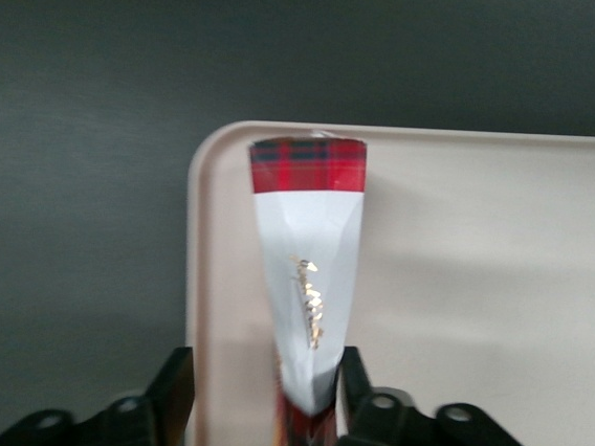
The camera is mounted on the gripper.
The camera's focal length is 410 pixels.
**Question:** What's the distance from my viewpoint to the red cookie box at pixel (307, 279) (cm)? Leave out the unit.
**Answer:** 13.3

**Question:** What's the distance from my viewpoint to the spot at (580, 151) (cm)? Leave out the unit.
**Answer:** 25.0

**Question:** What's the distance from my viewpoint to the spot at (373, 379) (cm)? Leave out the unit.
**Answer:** 24.6

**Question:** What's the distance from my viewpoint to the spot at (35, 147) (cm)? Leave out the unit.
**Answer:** 23.2

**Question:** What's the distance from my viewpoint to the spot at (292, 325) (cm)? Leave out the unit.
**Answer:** 13.4

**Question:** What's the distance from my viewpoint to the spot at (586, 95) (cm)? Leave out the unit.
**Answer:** 25.2

